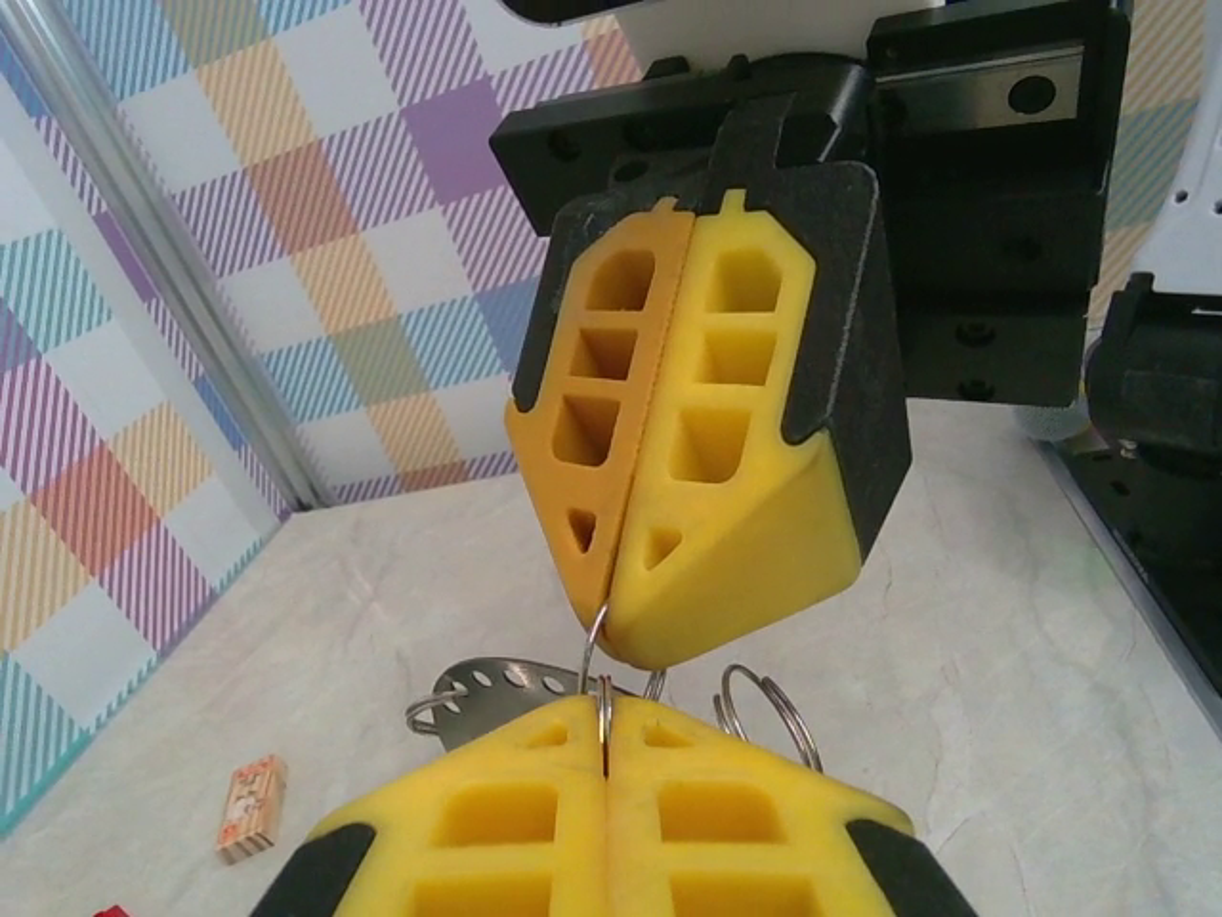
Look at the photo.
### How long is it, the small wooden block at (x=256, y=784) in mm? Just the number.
60

